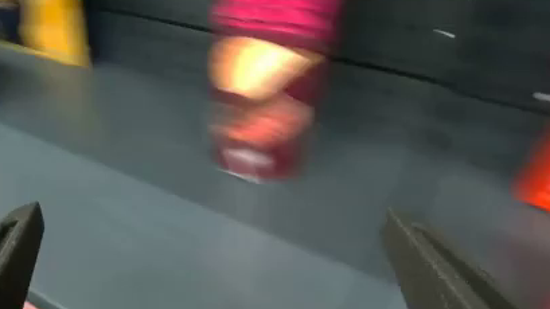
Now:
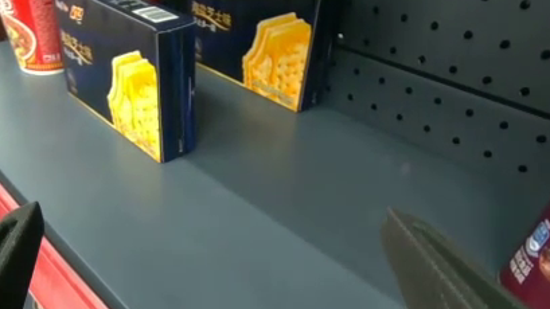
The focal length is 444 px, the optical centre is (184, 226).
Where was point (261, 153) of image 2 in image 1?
[53, 104]
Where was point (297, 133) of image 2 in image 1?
[86, 85]
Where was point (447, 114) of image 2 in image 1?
[194, 54]
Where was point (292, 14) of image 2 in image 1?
out of view
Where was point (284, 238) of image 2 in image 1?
[68, 160]
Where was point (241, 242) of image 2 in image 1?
[32, 168]
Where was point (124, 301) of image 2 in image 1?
out of view
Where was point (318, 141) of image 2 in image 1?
[102, 89]
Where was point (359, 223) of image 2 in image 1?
[129, 141]
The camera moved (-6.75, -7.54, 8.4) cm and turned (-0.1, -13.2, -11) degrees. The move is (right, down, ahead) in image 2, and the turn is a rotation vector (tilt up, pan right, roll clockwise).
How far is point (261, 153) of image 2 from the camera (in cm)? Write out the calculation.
Match in image 1: (53, 104)
Lens distortion: small
Corrected for the turn = (53, 104) rotated by (0.1, 13.2, 11) degrees = (183, 95)
Parallax in x = 183 - 261 = -78 px
Pixels from centre = 183 - 184 = -1 px
Depth = (focal length · move right - pixels from centre · move ahead) / parallax = (444 · (-6.75) - (-1) · 8.4) / (-78) = (-2997 - (-8.4)) / (-78) = -2988.6 / (-78) = 38.3 cm
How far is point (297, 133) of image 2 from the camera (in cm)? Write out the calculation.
Match in image 1: (86, 85)
Lens distortion: small
Corrected for the turn = (86, 85) rotated by (0.1, 13.2, 11) degrees = (217, 80)
Parallax in x = 217 - 297 = -80 px
Pixels from centre = 217 - 184 = 33 px
Depth = (focal length · move right - pixels from centre · move ahead) / parallax = (444 · (-6.75) - 33 · 8.4) / (-80) = (-2997 - 277.2) / (-80) = -3274.2 / (-80) = 40.9 cm
